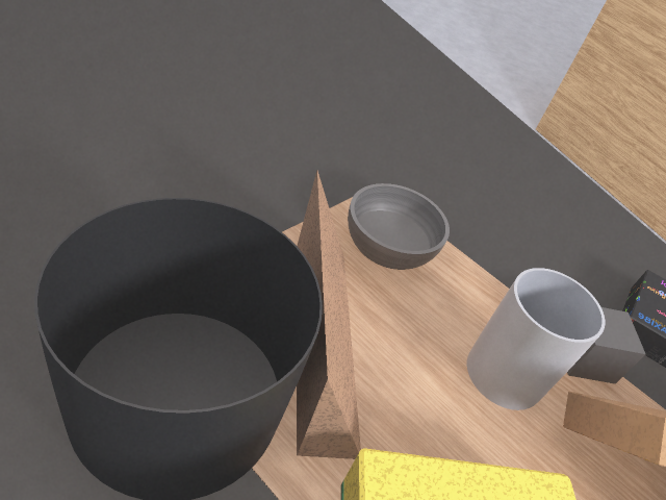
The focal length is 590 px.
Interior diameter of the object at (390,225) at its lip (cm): 6.7
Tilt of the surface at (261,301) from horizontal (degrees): 87
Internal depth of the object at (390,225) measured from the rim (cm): 2.0
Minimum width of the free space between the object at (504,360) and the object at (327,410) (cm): 7.3
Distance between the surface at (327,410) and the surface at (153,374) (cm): 9.9
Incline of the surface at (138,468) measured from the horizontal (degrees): 87
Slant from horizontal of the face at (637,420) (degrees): 90
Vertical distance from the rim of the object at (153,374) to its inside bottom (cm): 8.3
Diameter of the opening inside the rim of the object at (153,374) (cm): 11.2
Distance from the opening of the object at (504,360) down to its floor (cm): 6.4
